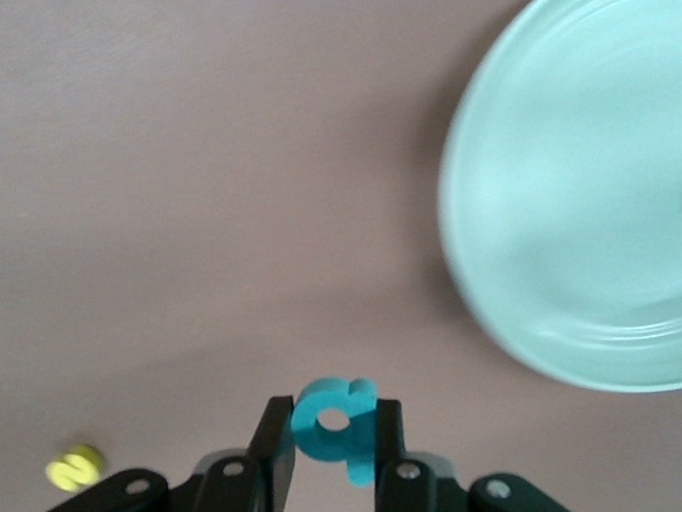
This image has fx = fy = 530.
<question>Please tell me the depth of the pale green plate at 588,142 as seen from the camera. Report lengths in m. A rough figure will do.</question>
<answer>Approximately 0.22 m.</answer>
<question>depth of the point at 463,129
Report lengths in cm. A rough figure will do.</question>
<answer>Approximately 21 cm.</answer>
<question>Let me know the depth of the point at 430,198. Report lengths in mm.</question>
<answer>Approximately 239 mm.</answer>
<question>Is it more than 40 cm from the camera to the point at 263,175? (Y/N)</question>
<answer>N.</answer>
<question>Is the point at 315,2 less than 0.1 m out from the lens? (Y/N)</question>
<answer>N.</answer>
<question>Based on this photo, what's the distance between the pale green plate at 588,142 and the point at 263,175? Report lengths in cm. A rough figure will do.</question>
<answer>Approximately 14 cm.</answer>
